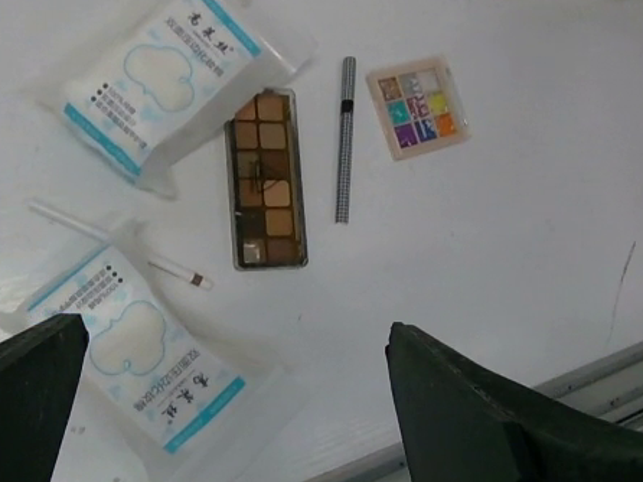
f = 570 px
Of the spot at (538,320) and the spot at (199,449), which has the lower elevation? spot at (538,320)
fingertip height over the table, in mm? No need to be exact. 229
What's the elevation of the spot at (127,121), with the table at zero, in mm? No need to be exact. 36
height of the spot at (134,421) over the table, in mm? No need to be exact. 41
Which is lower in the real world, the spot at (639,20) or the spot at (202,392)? spot at (639,20)
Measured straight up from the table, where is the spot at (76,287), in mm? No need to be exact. 35
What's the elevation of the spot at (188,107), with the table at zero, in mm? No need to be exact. 38
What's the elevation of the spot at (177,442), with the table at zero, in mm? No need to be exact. 31
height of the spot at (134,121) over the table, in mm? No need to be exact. 37
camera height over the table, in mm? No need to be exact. 375
